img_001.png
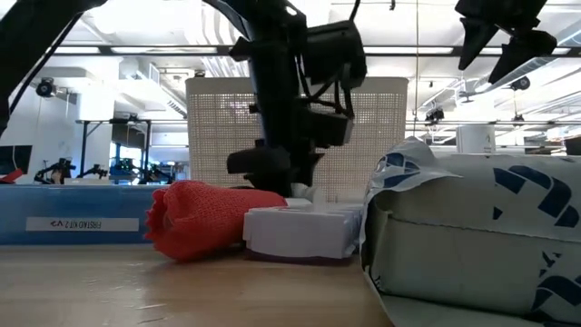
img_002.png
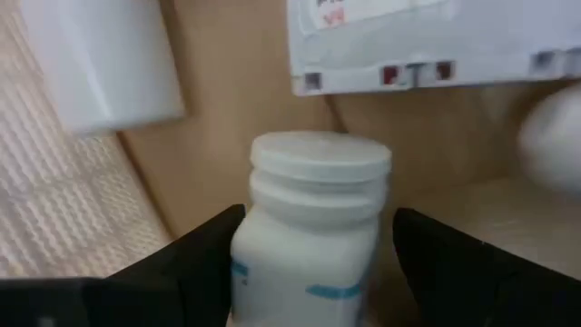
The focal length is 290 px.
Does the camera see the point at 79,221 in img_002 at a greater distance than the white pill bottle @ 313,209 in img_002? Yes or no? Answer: Yes.
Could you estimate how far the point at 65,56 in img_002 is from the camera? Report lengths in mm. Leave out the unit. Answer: 88
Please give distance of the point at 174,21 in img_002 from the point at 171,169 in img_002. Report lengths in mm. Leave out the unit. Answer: 59
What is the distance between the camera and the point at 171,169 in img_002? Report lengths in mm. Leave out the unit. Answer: 128
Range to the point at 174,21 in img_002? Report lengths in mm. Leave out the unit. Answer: 108
